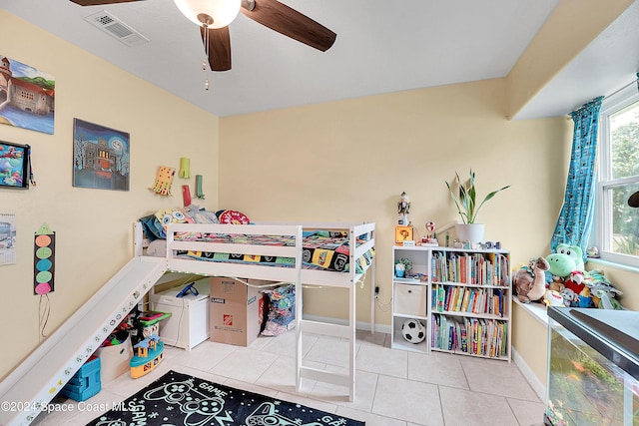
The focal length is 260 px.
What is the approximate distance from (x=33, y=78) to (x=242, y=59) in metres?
1.41

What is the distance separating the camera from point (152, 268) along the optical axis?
2.23 metres

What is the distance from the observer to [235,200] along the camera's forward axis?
3.37 metres

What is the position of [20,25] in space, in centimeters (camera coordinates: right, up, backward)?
(-197, 124, -172)

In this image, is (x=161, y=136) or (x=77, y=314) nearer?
(x=77, y=314)

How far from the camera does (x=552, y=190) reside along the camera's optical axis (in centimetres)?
232

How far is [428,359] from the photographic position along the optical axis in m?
2.24

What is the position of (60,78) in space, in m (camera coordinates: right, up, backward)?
(-1.91, 0.99, -1.92)

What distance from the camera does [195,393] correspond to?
1.80 m

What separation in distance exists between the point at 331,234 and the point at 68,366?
2147mm

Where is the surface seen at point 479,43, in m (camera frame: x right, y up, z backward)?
(1.19, 1.27, -1.94)

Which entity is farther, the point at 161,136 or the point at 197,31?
the point at 161,136

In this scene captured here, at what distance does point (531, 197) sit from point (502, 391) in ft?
5.35

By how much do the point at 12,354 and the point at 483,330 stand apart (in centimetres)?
347

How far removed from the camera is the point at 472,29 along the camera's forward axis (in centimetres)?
179

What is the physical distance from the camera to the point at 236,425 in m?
1.54

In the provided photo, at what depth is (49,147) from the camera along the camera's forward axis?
6.15 feet

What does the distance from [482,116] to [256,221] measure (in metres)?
2.66

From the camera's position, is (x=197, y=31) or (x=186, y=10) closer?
(x=186, y=10)

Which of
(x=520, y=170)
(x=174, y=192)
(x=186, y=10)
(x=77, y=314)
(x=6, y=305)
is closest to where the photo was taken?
(x=186, y=10)

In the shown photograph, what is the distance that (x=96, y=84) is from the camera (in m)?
2.13

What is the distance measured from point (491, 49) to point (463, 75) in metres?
0.38

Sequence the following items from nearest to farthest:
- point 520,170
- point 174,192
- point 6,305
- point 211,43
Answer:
point 211,43 < point 6,305 < point 520,170 < point 174,192
